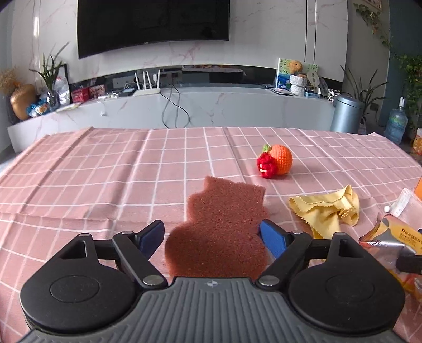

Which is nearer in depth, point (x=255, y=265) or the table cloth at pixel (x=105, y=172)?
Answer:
point (x=255, y=265)
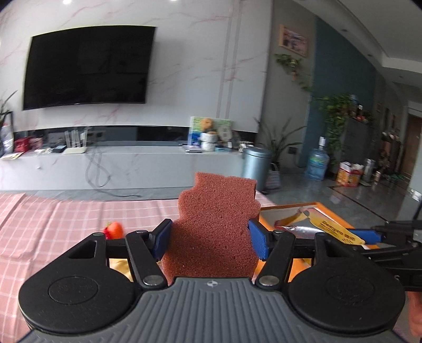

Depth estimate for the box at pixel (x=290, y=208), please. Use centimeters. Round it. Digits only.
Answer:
43
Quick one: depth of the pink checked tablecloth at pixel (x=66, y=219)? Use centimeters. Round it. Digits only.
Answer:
42
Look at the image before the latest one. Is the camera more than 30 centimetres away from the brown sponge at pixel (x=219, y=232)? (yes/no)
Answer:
no
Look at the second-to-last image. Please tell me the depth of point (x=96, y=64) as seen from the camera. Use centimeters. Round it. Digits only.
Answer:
127
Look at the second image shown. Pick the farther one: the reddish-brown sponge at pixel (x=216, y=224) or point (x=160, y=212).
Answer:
point (x=160, y=212)
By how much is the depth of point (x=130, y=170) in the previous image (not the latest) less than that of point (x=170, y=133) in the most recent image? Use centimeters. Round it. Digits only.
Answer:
146
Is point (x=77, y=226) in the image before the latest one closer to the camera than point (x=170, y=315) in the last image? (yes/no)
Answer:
no
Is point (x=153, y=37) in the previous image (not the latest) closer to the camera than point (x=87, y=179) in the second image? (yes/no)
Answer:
yes
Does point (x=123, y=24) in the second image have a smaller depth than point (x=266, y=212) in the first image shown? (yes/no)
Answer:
no
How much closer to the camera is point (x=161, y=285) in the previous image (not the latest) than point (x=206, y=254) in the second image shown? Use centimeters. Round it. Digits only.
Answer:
7
